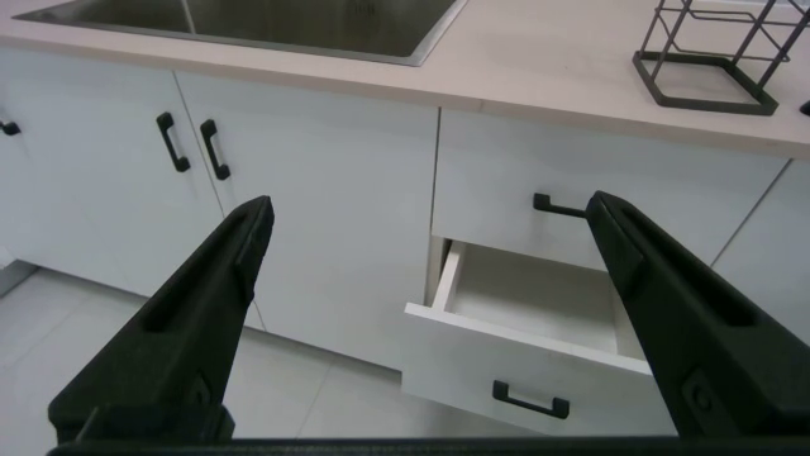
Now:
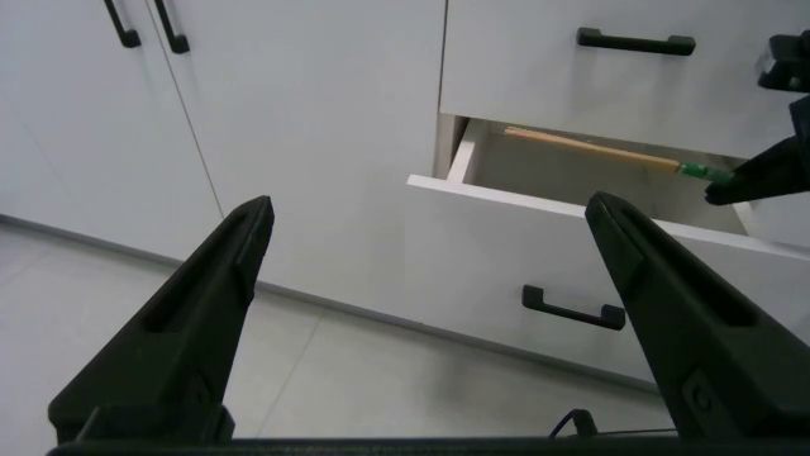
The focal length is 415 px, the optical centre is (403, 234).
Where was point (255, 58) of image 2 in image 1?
[283, 185]
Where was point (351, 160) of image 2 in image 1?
[359, 258]
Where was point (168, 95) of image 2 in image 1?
[209, 201]
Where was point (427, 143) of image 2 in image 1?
[421, 253]
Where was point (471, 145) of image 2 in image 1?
[456, 256]
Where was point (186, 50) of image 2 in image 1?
[228, 175]
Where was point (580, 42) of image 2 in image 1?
[535, 206]
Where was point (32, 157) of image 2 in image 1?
[84, 231]
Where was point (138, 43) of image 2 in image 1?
[188, 167]
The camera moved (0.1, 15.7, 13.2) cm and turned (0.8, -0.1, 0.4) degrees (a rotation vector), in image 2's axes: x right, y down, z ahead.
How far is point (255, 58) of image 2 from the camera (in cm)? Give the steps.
Same point in image 1: (283, 185)
Lens distortion: small
Without the rotation = (283, 185) rotated by (-0.8, 0.1, -0.4) degrees = (284, 192)
Shift in y = 192 - 58 = 134 px
Pixels from centre = 192 - 234 = -42 px
Depth = (focal length * move down - pixels from centre * move ahead) / shift = (415 * 15.7 - (-42) * 13.2) / 134 = (6515.5 - (-554.4)) / 134 = 7069.9 / 134 = 52.8 cm
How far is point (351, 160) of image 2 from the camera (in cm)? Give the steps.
Same point in image 1: (359, 258)
Lens distortion: small
Without the rotation = (359, 258) rotated by (-0.8, 0.1, -0.4) degrees = (360, 264)
Shift in y = 264 - 160 = 104 px
Pixels from centre = 264 - 234 = 30 px
Depth = (focal length * move down - pixels from centre * move ahead) / shift = (415 * 15.7 - 30 * 13.2) / 104 = (6515.5 - 396) / 104 = 6119.5 / 104 = 58.8 cm
